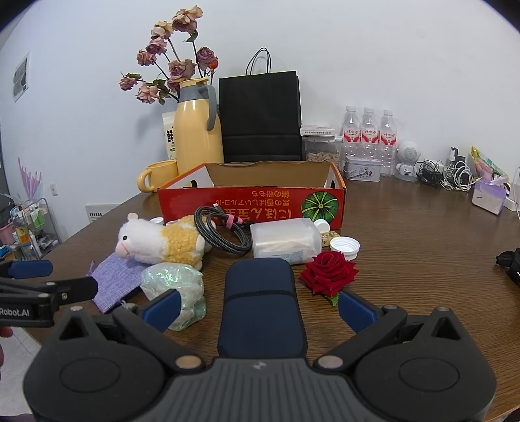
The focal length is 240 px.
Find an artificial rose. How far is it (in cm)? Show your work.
Pixel: (329, 273)
Edges: (309, 287), (345, 259)
Span in the image = √((345 - 309)² + (287 - 259)²) = 46 px
True span ≈ 4.8 cm
Depth = focal length × true span / span in the image = 240 × 4.8 / 46 = 25.0 cm
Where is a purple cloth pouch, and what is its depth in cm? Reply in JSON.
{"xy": [118, 276], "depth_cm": 27.0}
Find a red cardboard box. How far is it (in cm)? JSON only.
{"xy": [266, 191], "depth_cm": 36.7}
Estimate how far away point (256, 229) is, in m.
0.306
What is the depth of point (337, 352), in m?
0.061
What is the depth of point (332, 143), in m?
0.635
